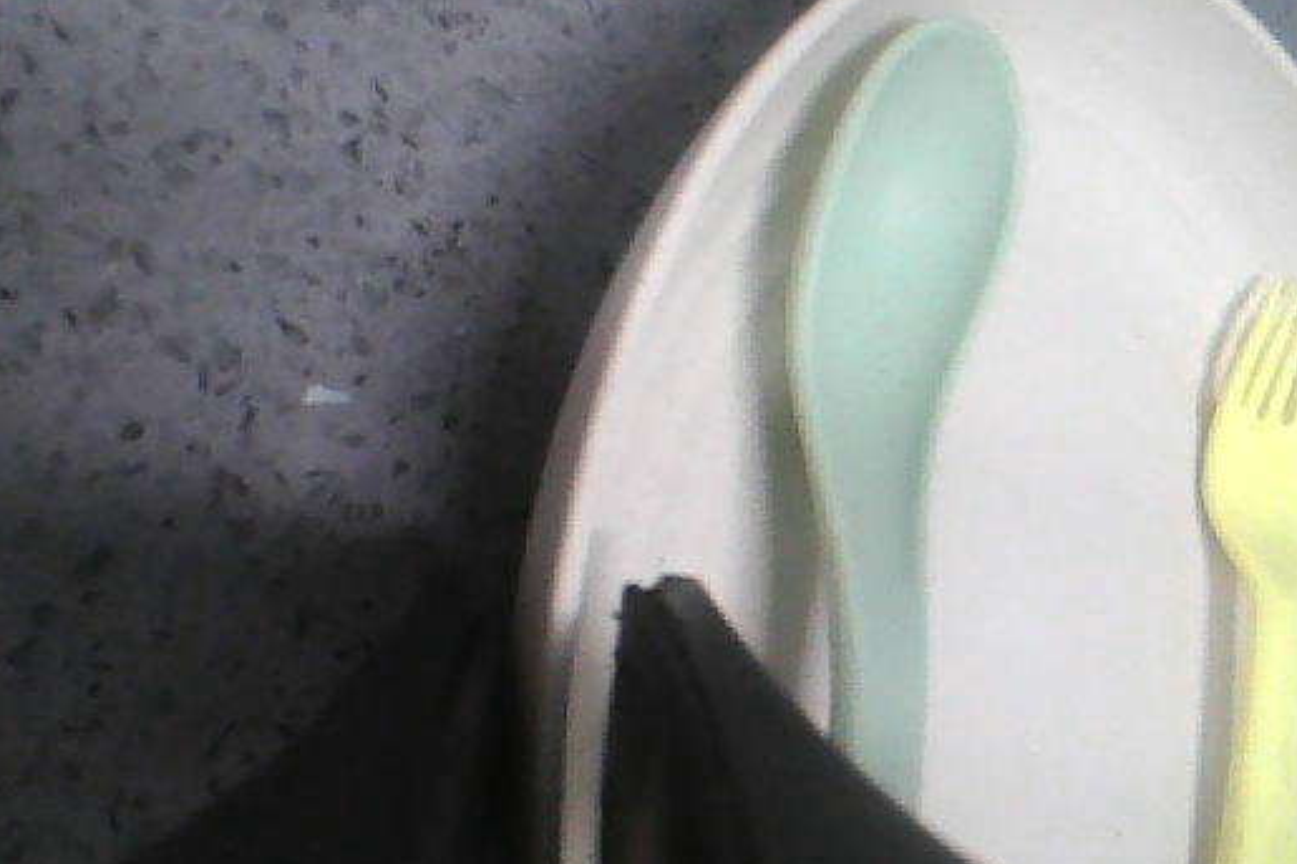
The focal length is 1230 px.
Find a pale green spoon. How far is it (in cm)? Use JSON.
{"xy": [915, 195], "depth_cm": 16.9}
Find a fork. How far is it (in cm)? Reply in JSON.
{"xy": [1263, 432], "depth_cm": 22.5}
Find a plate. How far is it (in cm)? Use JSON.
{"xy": [1189, 167], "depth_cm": 21.5}
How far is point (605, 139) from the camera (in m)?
0.164
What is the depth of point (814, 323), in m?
0.160
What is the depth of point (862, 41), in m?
0.160
